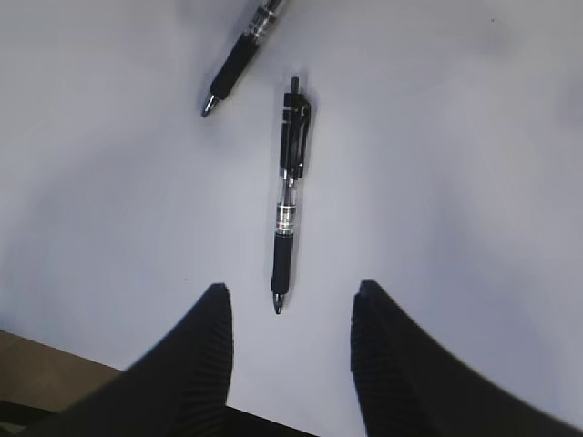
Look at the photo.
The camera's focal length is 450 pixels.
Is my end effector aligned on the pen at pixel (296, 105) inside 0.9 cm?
No.
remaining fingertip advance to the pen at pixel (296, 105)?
Roughly 15.3 cm.
